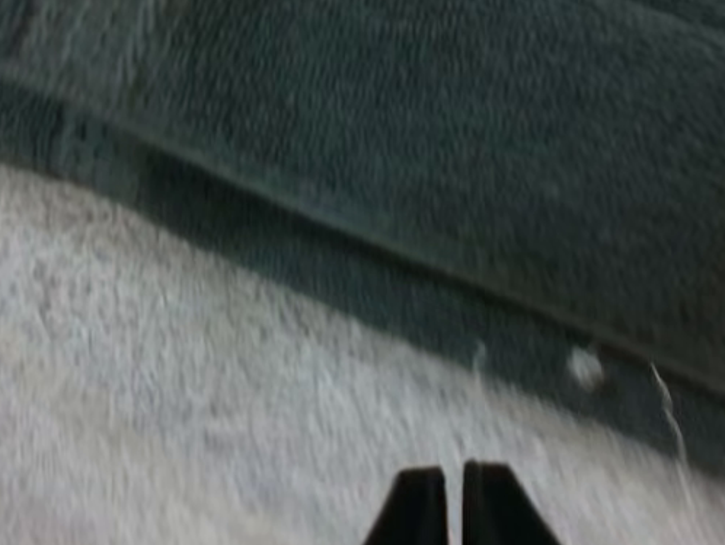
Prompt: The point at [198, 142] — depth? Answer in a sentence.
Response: The estimated depth of the point at [198, 142] from the camera is 0.226 m.

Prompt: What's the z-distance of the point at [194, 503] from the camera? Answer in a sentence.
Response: The distance between the lens and the point at [194, 503] is 0.251 m.

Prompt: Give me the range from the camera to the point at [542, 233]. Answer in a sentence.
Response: The distance between the camera and the point at [542, 233] comes out to 0.195 m.

